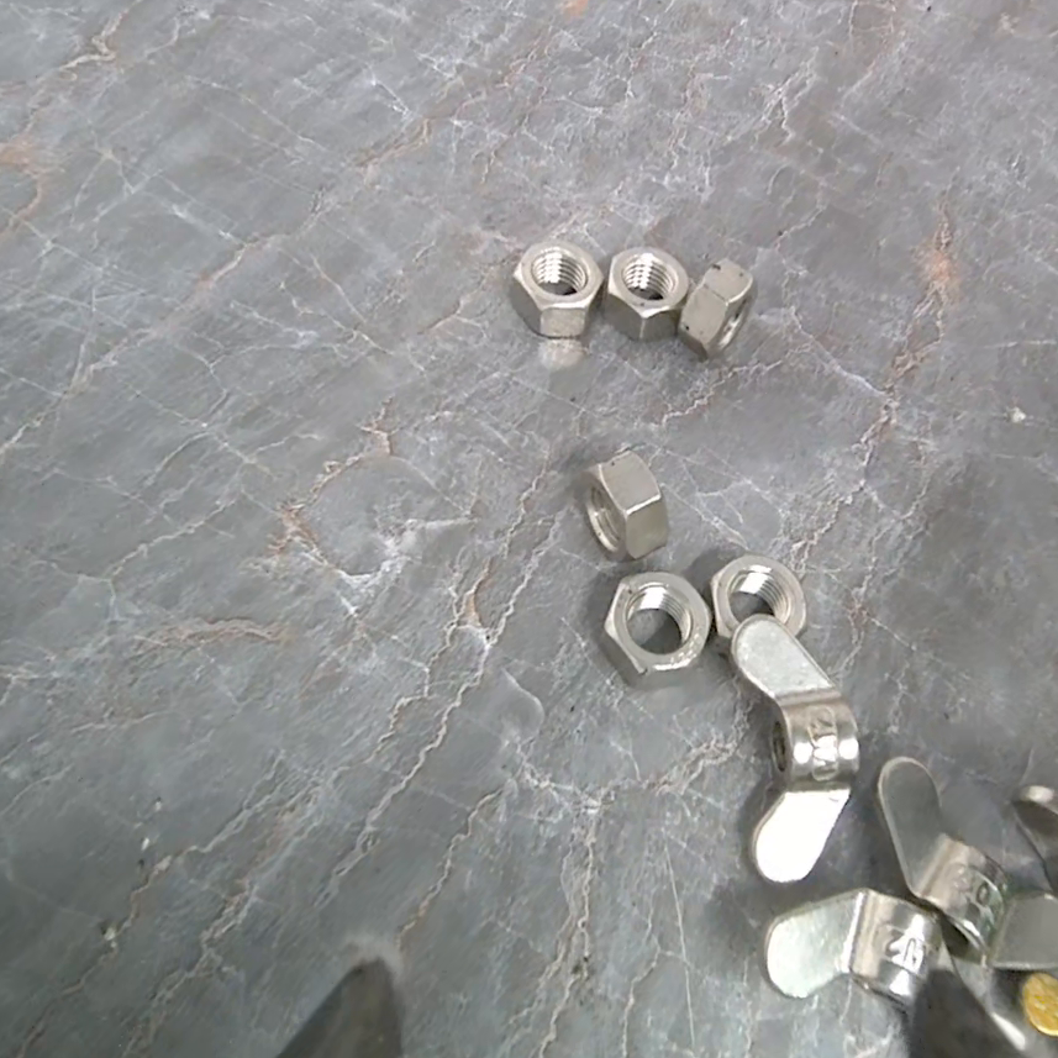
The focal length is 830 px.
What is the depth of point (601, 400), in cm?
23.0
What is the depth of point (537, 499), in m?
0.213
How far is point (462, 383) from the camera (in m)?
0.224
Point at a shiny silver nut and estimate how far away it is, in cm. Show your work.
Location: (559, 279)
Endpoints: (538, 333), (570, 244)
Apparent size = √((570 - 538)² + (333 - 244)²) = 95 px
Real size ≈ 2.8 cm
Distance from the camera = focal length × real size / apparent size = 830 × 2.8 / 95 = 24.5 cm
